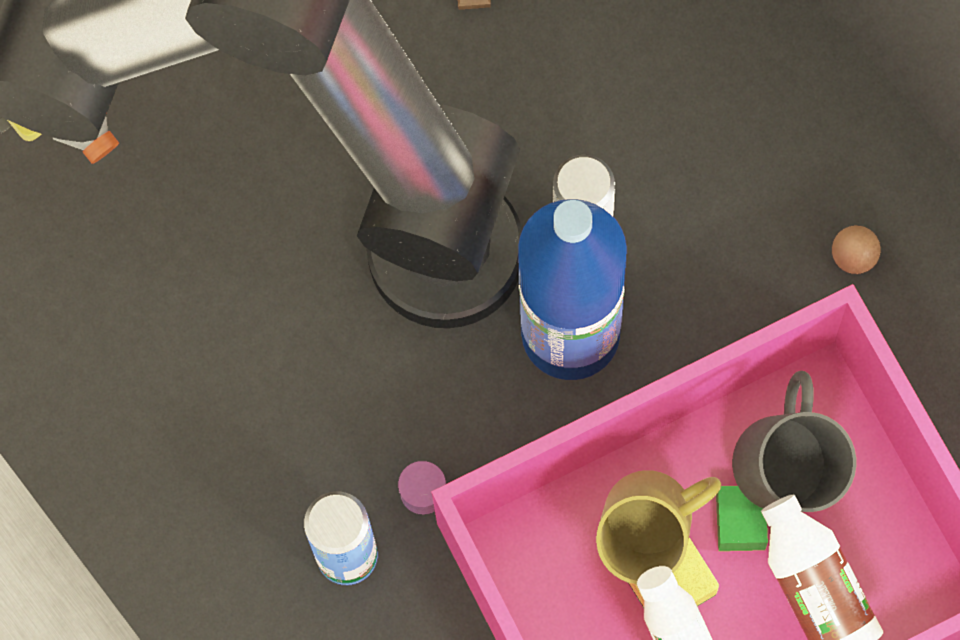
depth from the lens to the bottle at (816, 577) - 7.4 feet
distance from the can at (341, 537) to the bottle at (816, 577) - 1.3 feet
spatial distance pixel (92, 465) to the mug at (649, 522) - 1.6 feet
